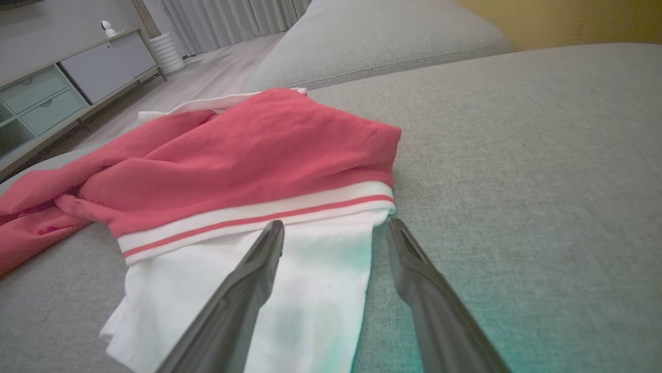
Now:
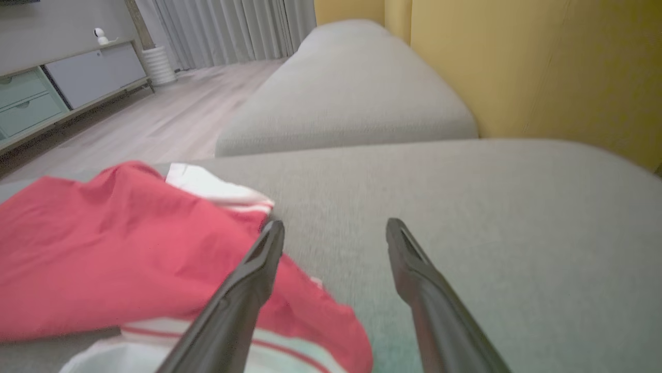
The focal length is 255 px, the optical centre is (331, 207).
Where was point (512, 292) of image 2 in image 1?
[608, 149]
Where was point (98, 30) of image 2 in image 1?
[105, 22]
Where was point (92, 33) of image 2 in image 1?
[99, 26]
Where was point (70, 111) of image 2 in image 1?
[90, 105]
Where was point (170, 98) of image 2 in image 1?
[183, 83]
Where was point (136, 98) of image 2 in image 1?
[150, 88]
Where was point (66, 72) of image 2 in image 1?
[81, 68]
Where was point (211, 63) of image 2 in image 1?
[217, 45]
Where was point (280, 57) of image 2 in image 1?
[286, 29]
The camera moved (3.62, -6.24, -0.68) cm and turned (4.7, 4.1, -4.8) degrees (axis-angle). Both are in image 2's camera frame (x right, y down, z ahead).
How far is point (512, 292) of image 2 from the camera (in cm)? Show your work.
Match in image 1: (608, 149)
Lens distortion: too large to triangulate
Estimated depth ≈ 15.9 cm
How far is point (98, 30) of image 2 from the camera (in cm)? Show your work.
Match in image 1: (105, 22)
Lens distortion: too large to triangulate
Estimated depth ≈ 209.5 cm
